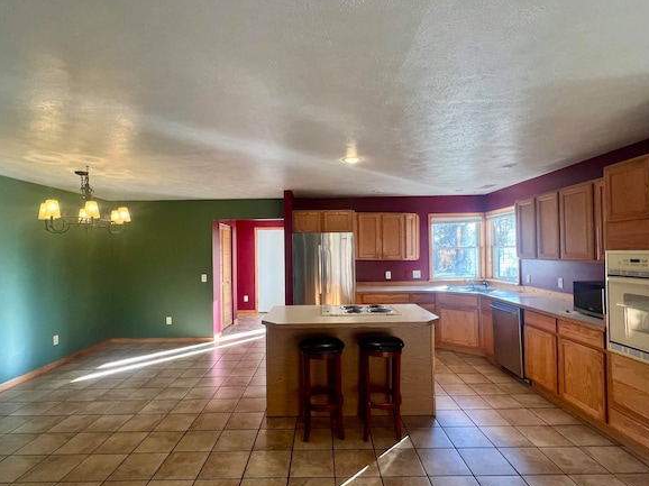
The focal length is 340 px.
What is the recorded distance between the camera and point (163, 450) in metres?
2.50

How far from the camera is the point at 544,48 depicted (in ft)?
4.95

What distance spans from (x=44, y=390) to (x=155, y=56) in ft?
12.9

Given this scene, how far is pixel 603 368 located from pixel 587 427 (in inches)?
21.7

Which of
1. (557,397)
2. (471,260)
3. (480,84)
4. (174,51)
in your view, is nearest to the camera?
(174,51)

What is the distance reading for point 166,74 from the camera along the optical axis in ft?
5.41

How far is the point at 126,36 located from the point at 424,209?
486 centimetres

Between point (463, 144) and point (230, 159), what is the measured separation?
6.65 ft

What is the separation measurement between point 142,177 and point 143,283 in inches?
94.3

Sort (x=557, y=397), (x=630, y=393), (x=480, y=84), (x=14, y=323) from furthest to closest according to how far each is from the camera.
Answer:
(x=14, y=323), (x=557, y=397), (x=630, y=393), (x=480, y=84)

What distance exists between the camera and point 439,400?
10.9 feet

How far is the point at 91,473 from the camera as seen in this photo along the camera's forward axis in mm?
2252

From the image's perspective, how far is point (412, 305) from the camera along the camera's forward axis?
12.1ft

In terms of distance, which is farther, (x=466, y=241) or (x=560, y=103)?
(x=466, y=241)

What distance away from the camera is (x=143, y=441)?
2.63m

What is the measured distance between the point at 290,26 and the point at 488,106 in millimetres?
1380

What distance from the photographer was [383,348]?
2713 mm

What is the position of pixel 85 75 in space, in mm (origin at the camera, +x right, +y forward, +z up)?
(-1145, 1648, 802)

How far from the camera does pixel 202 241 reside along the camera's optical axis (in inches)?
220

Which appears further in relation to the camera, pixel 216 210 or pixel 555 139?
pixel 216 210

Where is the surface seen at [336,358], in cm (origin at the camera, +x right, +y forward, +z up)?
(9, 274, -93)

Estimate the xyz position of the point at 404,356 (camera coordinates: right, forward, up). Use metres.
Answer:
(0.72, 3.07, -1.02)

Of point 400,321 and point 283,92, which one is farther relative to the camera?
point 400,321
